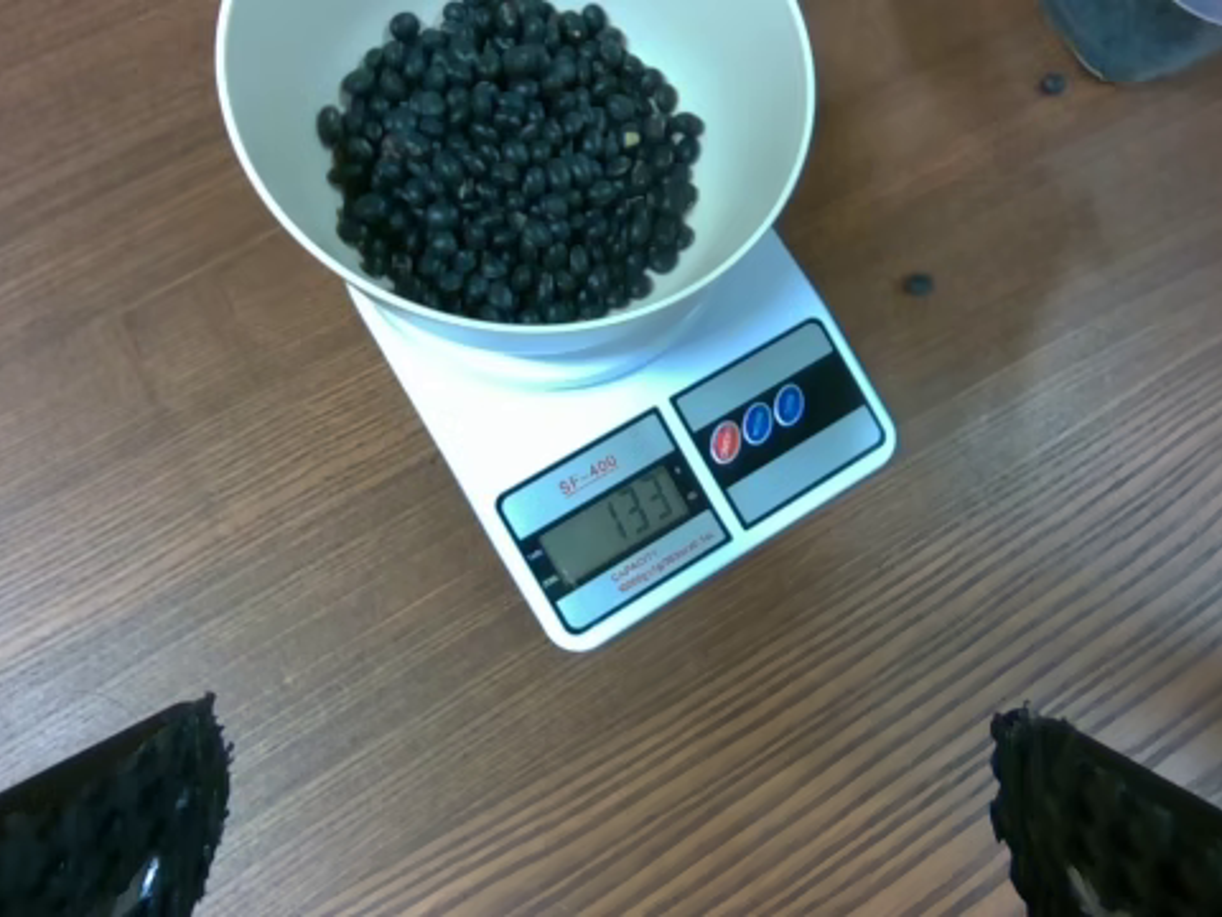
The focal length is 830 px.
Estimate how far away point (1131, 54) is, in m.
0.36
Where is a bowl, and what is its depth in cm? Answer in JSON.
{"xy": [731, 49], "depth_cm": 27.4}
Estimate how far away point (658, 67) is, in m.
0.30
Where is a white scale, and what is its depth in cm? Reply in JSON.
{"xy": [635, 475], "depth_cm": 29.5}
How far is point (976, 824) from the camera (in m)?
0.31
